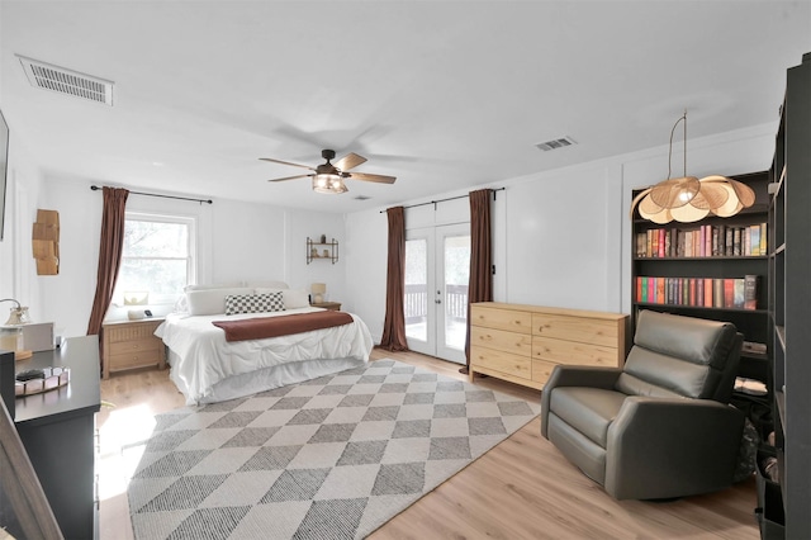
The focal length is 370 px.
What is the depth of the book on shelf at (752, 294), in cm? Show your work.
Edges: (752, 274), (752, 310)
Physical size ~ 26.1 cm
Size in the image = 310 - 274 = 36 px
Distance from the camera = focal length * physical size / size in the image = 370 * 26.1 / 36 = 268.2 cm
